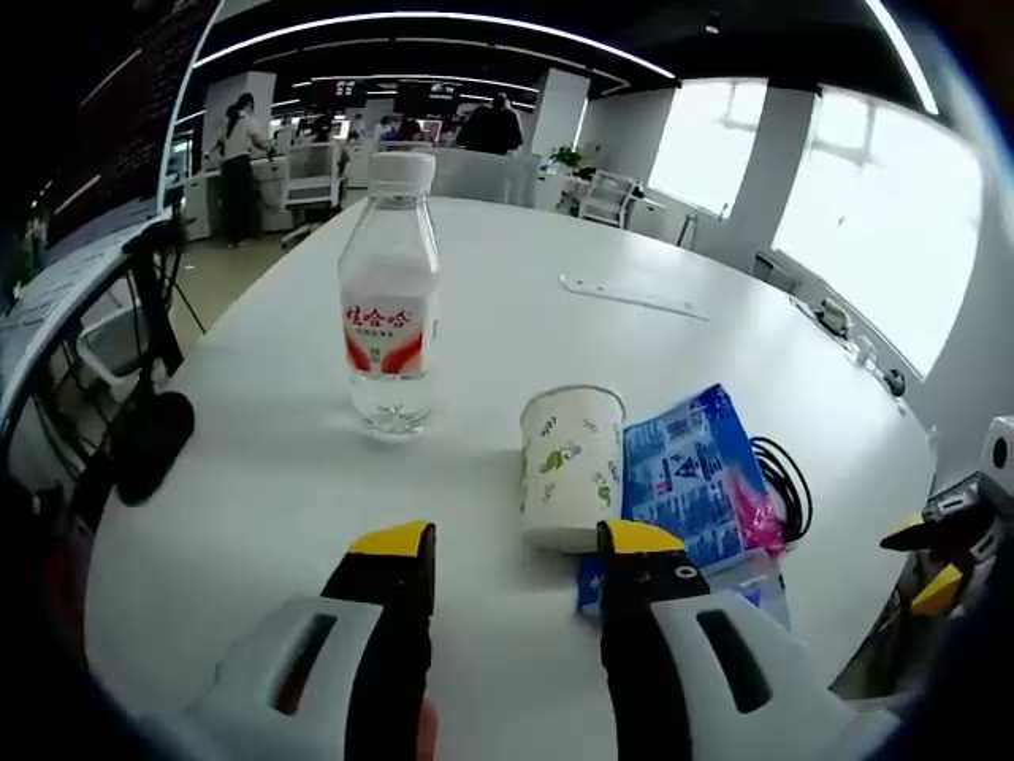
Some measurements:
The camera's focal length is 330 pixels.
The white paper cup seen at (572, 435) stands 68 millimeters high.
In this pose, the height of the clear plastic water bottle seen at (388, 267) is 168 millimeters.
